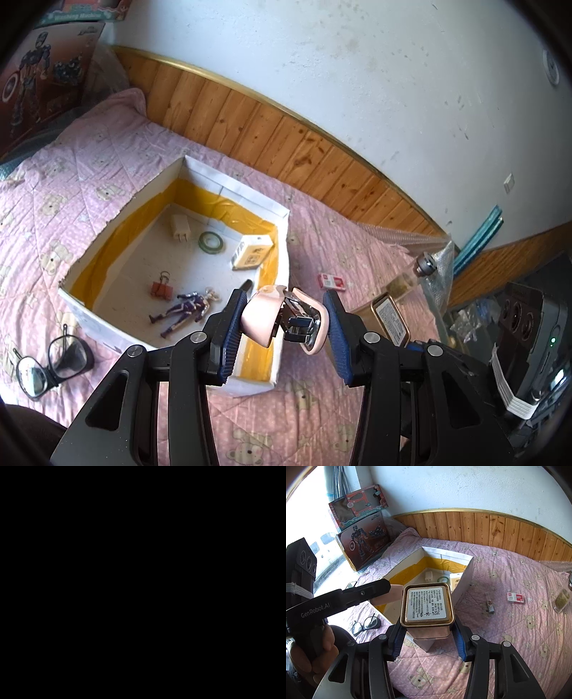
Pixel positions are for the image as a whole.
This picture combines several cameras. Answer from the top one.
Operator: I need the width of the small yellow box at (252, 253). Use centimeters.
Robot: about 6.2cm
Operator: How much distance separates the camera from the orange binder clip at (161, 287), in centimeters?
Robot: about 28.1cm
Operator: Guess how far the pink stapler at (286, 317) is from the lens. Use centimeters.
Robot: about 10.7cm
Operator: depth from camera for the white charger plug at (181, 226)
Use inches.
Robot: about 14.4in
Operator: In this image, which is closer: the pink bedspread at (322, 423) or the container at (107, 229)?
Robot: the container
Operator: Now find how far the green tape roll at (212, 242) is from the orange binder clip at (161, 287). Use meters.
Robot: about 0.143m
